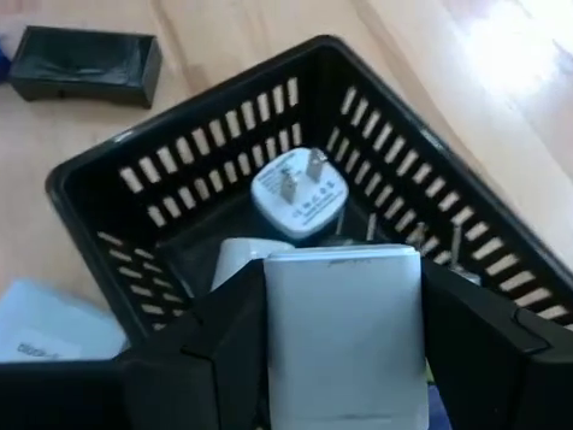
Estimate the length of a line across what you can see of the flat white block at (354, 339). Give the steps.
Actual size ≈ 3.6 cm
Edges: (268, 342), (423, 338)
Size in the image = √((423 − 268)² + (342 − 338)²) = 155 px
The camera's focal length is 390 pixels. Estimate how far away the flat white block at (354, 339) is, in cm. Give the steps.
Depth = focal length × actual size ÷ size in the image = 390 × 3.6 ÷ 155 = 9.1 cm
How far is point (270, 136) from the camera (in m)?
0.16
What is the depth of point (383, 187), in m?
0.16
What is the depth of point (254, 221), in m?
0.17
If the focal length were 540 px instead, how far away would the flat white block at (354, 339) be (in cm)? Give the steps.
Depth = focal length × actual size ÷ size in the image = 540 × 3.6 ÷ 155 = 12.5 cm
